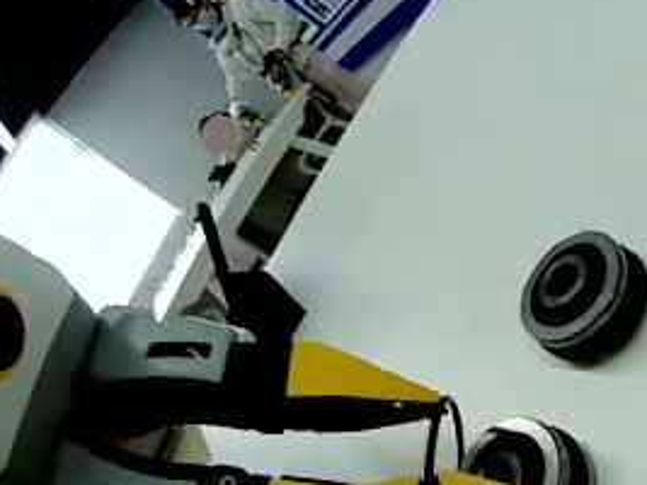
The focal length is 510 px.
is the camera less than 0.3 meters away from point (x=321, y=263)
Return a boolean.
false
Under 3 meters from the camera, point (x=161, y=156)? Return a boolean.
false
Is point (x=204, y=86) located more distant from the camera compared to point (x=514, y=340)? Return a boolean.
true
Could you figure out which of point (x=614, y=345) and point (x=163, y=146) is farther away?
I'd go with point (x=163, y=146).
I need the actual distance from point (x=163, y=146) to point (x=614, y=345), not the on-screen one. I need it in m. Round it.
Looks like 4.2 meters.
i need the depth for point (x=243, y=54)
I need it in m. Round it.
Close to 2.3 meters.
